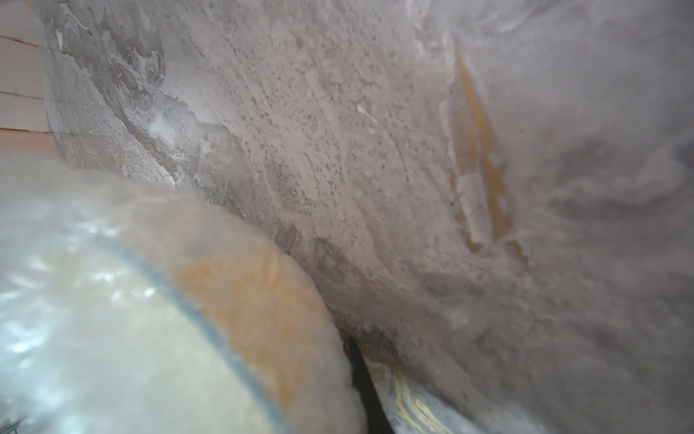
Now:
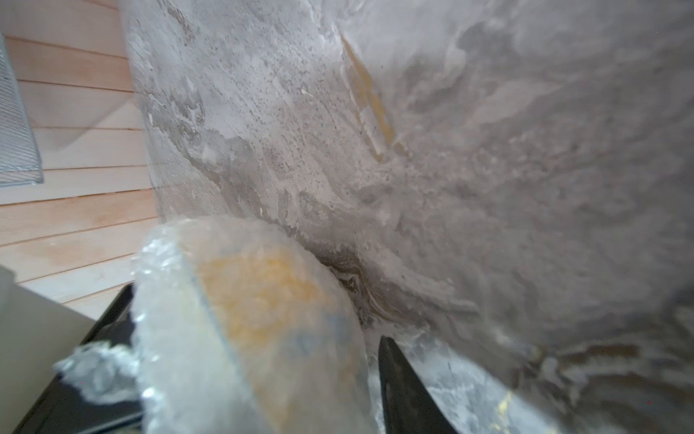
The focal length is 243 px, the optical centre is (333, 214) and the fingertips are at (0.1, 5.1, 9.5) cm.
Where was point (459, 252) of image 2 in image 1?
[570, 403]
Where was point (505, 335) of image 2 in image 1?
out of view
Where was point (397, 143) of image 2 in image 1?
[512, 241]
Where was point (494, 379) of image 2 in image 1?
out of view
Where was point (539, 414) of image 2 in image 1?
out of view
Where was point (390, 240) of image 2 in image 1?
[459, 349]
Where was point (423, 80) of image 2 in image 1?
[591, 176]
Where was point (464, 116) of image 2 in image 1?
[646, 251]
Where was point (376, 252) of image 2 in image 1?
[430, 355]
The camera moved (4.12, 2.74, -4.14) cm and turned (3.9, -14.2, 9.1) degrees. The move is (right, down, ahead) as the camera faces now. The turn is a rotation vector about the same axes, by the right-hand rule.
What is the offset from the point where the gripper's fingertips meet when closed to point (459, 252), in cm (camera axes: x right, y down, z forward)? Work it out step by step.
In image 1: (570, 403)
Lens distortion: small
Corrected for the turn = (570, 403) rotated by (-3.9, 14.2, -9.1) degrees = (806, 452)
Shift in x = 806 - 459 = 347 px
Pixels from centre = 806 - 333 = 473 px
Depth = (focal length · move right - pixels from centre · move ahead) / shift = (243 · 4.12 - 473 · (-4.14)) / 347 = (1001.16 - (-1958.22)) / 347 = 2959.38 / 347 = 8.5 cm
Right of the camera ≈ 4.5 cm
Down from the camera ≈ 1.2 cm
From the fingertips = (right, down, depth) - fingertips = (4.5, 1.2, 8.5) - (0.1, 5.1, 9.5) = (4.4, -3.9, -1.0) cm
Is that point where the fingertips would close? no
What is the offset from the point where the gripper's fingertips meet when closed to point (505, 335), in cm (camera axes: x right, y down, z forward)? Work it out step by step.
In image 1: out of view, so can't triangulate
Estimated depth ≈ 8.1 cm
Right of the camera ≈ 5.8 cm
Down from the camera ≈ 3.8 cm
From the fingertips = (right, down, depth) - fingertips = (5.8, 3.8, 8.1) - (0.1, 5.1, 9.5) = (5.7, -1.3, -1.4) cm
Is that point where the fingertips would close? no
